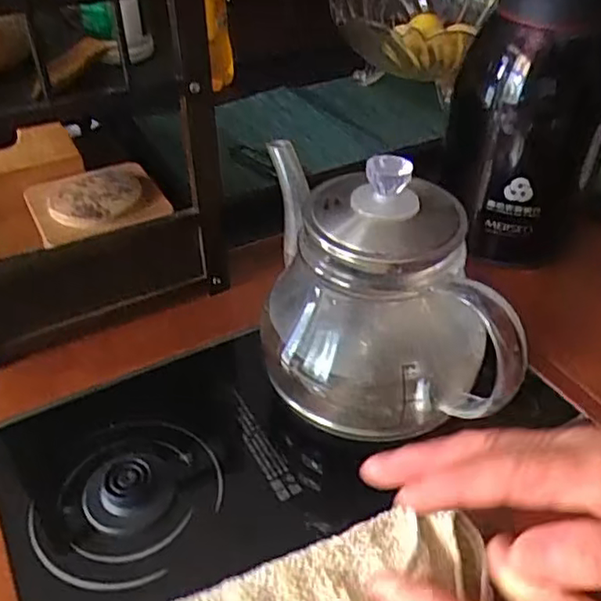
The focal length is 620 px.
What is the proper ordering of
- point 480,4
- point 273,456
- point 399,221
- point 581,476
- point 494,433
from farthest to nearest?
point 480,4 > point 273,456 > point 399,221 > point 494,433 > point 581,476

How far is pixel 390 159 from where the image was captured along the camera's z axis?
342 mm

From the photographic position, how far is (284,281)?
430mm

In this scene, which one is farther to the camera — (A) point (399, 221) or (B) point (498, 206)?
(B) point (498, 206)

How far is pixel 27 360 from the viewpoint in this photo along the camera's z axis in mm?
468

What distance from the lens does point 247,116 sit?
0.701m

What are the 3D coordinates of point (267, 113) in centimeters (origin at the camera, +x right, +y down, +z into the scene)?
(-3.8, -21.1, 70.5)

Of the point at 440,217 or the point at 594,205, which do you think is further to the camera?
the point at 594,205

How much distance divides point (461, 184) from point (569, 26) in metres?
0.206

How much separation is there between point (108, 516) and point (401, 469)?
0.205 metres

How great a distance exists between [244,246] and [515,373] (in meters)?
0.324

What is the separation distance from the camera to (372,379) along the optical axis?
0.367 meters

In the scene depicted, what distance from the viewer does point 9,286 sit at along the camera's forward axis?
16.99 inches

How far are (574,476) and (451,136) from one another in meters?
0.446

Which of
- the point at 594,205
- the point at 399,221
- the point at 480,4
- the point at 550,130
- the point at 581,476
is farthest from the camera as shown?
the point at 480,4

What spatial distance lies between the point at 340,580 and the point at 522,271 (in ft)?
1.127

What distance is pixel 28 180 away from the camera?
50.9cm

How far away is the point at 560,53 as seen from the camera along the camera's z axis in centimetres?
49.4

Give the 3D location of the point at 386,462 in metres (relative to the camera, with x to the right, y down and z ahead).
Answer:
(0.036, 0.068, 0.261)

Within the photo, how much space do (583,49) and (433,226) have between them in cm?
25.4

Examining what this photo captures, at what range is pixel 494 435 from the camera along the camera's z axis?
0.847ft

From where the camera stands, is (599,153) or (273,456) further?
(599,153)

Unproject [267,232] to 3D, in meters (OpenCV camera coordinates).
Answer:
(-0.033, -0.067, 0.612)
